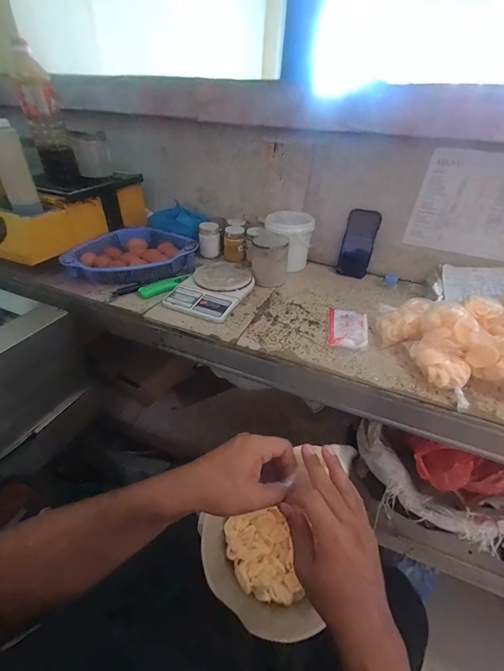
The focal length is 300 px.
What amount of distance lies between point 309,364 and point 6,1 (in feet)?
4.183

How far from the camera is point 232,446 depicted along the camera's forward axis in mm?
321

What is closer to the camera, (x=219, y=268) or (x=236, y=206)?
(x=219, y=268)

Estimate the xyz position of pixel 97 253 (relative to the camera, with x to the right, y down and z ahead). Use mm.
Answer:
(-393, -208, 774)

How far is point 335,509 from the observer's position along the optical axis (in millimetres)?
290

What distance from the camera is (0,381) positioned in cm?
55.2

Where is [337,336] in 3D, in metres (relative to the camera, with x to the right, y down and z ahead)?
(0.159, 0.002, 0.567)

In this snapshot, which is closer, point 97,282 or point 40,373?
point 40,373

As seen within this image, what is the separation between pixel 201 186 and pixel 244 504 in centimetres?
84.9

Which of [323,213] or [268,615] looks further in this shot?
[323,213]

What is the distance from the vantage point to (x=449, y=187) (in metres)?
0.673

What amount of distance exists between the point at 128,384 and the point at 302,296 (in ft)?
1.873

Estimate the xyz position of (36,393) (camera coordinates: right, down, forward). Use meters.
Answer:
(-0.438, 0.118, 0.619)

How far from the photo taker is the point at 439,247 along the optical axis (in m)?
0.735

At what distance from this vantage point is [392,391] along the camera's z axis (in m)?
0.496

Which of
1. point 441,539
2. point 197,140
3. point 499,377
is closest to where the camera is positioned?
point 499,377

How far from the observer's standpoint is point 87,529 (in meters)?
0.303

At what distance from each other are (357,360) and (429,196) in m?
0.445

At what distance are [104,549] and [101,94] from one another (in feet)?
3.209

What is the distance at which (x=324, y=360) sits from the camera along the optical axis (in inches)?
21.52

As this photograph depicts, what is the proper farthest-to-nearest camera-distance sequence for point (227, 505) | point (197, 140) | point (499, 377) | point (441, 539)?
point (197, 140) > point (441, 539) > point (499, 377) > point (227, 505)

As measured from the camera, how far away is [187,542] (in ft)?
1.551

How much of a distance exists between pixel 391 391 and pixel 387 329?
0.132 metres
